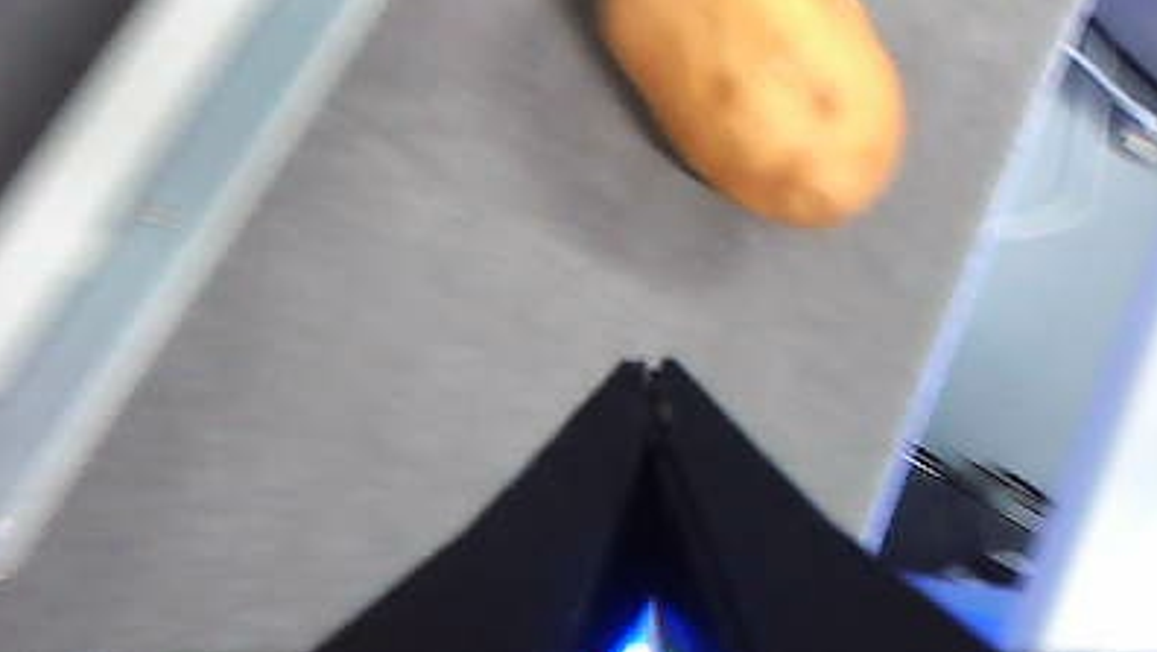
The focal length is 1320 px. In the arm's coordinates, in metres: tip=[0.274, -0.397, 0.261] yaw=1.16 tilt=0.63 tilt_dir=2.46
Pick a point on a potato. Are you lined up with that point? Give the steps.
Potato: pixel (752, 62)
Where the gripper would land, going straight down: (481, 463)
Gap right in the image: about 0.064 m
Gap up in the image: about 0.100 m
Image right, in the arm's axes = (cos(yaw), sin(yaw)) = (cos(1.16), sin(1.16)) = (0.399, 0.917)
Image up, in the arm's axes = (-sin(yaw), cos(yaw)) = (-0.917, 0.399)
Move = gap right * image right + gap up * image up = 0.064 * (0.399, 0.917) + 0.100 * (-0.917, 0.399) = (-0.066, 0.099) m
Goal = tip + move = (0.274, -0.397) + (-0.066, 0.099) = (0.208, -0.298) m
Distance to move = sqrt((-0.066)^2 + 0.099^2) = 0.119 m
Lined up (within 0.02 m)? 0.119 >= 0.02, so no
